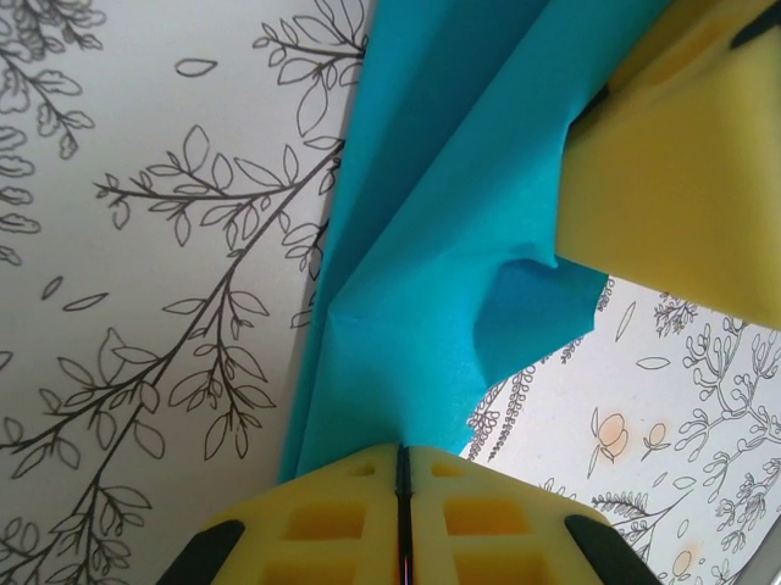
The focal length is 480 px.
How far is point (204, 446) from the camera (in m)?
0.079
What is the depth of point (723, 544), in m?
0.165
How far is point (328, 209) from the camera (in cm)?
8.1
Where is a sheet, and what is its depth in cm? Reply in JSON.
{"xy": [172, 128], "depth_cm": 6.9}
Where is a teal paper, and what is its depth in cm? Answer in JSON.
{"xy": [446, 291], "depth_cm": 8.5}
